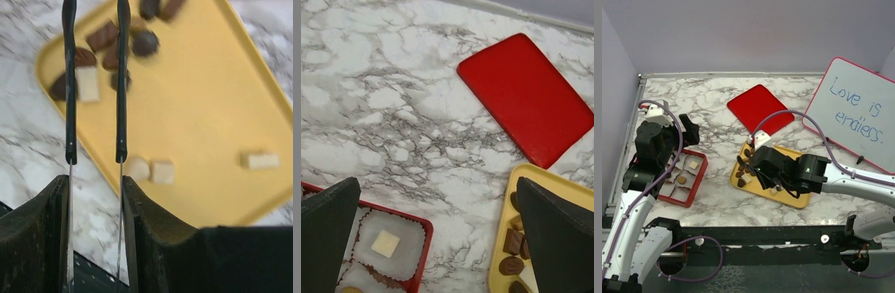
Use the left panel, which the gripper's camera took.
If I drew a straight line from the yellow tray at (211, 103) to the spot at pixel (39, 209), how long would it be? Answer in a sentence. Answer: A string stretched from the yellow tray at (211, 103) to the spot at pixel (39, 209) would measure 10.6 inches.
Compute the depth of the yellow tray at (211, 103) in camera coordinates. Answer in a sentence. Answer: Relative to the camera, the yellow tray at (211, 103) sits at a depth of 12.7 inches.
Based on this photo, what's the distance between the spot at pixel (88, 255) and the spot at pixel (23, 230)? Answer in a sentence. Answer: The spot at pixel (88, 255) and the spot at pixel (23, 230) sit about 11.1 inches from each other.
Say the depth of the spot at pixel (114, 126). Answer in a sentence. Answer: Seen from the camera, the spot at pixel (114, 126) lies at a depth of 12.1 inches.
